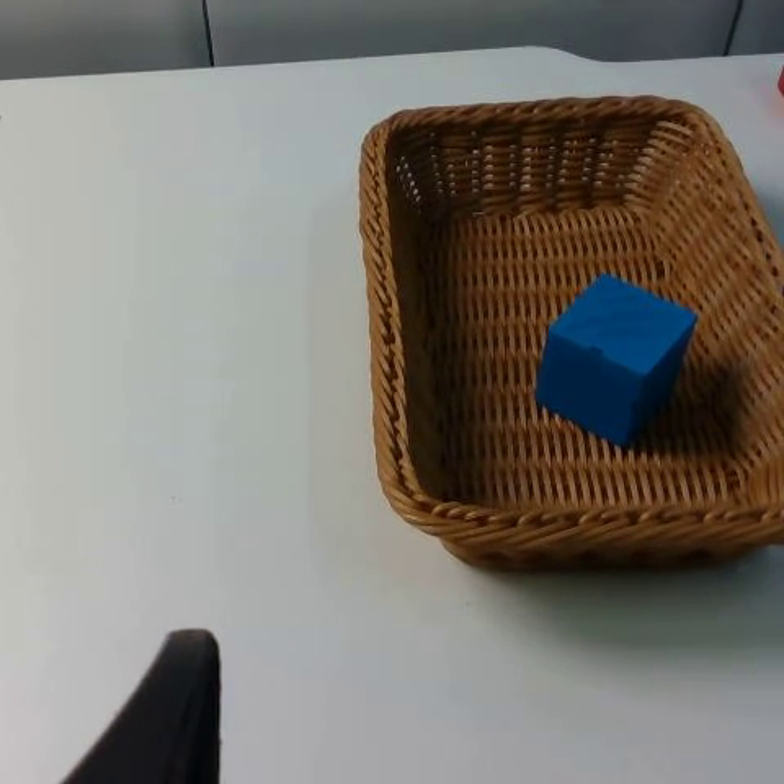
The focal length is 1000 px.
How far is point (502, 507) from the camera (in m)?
0.477
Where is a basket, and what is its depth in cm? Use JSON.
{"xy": [392, 327], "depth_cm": 48.3}
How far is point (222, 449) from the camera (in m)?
0.528
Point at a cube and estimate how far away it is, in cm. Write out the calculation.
Location: (613, 358)
Edges: (580, 425), (643, 289)
Size in pixels = √((643 - 580)² + (425 - 289)²) = 150 px
Actual size ≈ 7.2 cm
Distance = focal length · actual size / size in pixels = 1000 · 7.2 / 150 = 48.0 cm
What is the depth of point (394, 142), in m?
0.591
